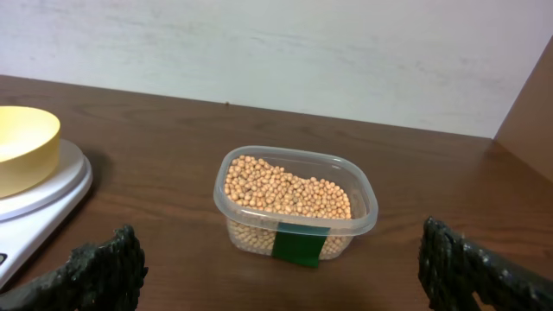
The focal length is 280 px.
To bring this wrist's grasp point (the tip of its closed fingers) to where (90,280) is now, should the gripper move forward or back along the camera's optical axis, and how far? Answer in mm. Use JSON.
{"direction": "back", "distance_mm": 22}

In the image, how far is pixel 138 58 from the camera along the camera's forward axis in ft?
1.811

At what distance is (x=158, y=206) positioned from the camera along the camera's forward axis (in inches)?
12.77

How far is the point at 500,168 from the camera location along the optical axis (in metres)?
0.530

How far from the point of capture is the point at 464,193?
0.438 metres

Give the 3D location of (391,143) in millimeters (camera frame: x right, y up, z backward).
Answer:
(235, 20, -556)

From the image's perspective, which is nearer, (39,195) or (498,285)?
(498,285)

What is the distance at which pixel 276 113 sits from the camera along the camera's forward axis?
0.597 metres

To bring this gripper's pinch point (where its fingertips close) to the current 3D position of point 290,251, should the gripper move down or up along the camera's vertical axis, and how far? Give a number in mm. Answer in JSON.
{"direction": "down", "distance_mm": 61}

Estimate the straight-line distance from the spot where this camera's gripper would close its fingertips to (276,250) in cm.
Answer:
19.0

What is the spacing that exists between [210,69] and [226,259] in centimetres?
40.9

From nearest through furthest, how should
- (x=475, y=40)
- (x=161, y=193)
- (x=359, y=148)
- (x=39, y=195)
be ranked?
1. (x=39, y=195)
2. (x=161, y=193)
3. (x=359, y=148)
4. (x=475, y=40)

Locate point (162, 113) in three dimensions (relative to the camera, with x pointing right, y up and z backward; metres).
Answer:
(-0.209, 0.076, -0.524)

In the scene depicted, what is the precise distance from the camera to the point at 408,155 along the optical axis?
0.522m

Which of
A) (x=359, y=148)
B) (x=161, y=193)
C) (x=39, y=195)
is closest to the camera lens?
(x=39, y=195)

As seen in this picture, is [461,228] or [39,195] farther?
[461,228]

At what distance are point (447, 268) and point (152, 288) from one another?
0.243m

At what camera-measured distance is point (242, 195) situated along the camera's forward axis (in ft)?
0.852

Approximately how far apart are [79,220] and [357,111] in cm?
53.6

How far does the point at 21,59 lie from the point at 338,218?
673 millimetres

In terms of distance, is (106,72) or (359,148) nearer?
(359,148)

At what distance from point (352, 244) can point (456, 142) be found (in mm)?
444

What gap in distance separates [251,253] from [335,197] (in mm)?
107

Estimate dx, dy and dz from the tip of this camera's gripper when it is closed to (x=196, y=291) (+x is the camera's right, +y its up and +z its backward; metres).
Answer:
(-0.068, -0.086, -0.151)

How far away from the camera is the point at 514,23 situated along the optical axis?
1.756 feet

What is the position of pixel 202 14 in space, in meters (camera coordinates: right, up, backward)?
(-0.131, 0.258, -0.515)

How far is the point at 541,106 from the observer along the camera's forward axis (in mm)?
559
